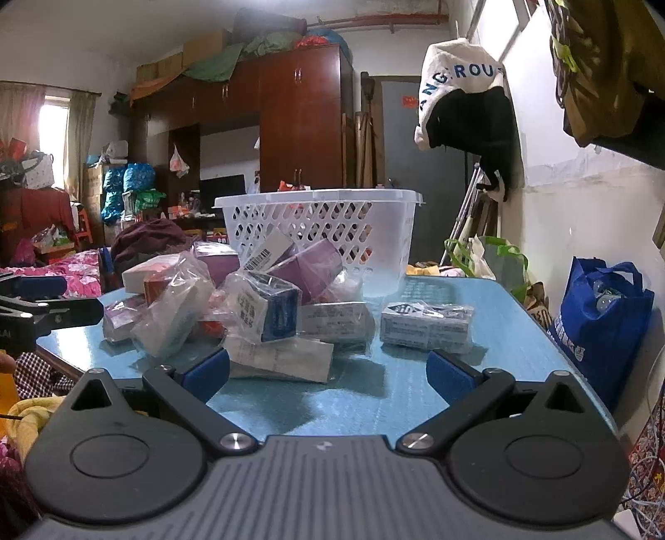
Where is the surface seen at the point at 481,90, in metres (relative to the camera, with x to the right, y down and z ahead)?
(0.729, -0.904, 1.168)

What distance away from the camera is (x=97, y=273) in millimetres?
1264

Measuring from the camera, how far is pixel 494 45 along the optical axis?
1.15 meters

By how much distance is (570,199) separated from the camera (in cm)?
70.7

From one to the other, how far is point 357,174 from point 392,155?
372mm

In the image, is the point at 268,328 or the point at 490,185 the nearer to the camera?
the point at 268,328

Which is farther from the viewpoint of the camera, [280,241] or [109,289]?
[109,289]

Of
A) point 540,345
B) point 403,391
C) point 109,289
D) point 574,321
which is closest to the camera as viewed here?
point 403,391

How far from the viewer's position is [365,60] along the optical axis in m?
2.64

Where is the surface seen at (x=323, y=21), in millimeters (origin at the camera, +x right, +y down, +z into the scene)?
(-65, -2715, 2463)

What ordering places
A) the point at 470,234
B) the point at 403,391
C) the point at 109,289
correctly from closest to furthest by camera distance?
the point at 403,391, the point at 109,289, the point at 470,234

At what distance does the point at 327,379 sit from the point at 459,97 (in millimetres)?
1454

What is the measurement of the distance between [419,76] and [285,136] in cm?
147.3

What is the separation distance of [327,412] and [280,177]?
2694mm

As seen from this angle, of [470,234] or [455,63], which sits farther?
[470,234]

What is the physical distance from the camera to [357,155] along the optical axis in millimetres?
2756

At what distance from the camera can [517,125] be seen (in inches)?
43.46

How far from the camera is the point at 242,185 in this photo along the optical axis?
3.03 meters

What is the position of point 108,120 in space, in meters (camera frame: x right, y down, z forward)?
(-2.887, -2.051, 2.884)

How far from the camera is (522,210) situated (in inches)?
45.41

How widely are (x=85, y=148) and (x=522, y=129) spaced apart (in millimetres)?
4284

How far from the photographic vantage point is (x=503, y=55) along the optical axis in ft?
3.50

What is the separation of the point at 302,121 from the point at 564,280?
238.3 cm
